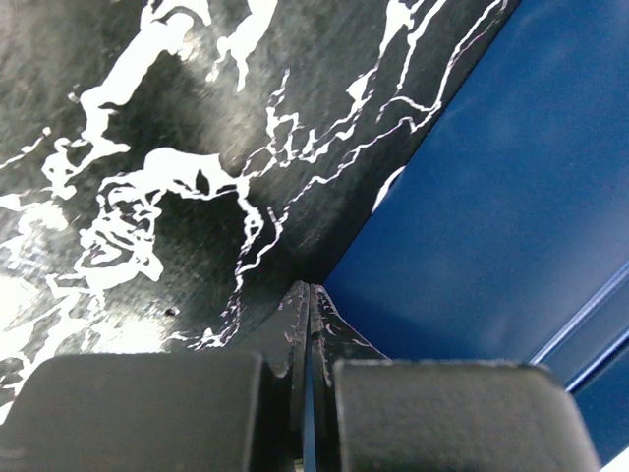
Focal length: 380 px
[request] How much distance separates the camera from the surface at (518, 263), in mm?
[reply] The surface at (518, 263) appears at a camera distance of 109 millimetres.
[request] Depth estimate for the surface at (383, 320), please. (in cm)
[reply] The camera is separated from the surface at (383, 320) by 13.5 centimetres.
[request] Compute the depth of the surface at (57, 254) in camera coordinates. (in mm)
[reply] From where the picture was taken, the surface at (57, 254) is about 97 millimetres away.
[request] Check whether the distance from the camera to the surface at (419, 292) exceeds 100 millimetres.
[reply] yes
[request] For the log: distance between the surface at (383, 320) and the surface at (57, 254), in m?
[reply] The surface at (383, 320) and the surface at (57, 254) are 0.100 metres apart.
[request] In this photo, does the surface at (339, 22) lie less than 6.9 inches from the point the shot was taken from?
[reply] yes
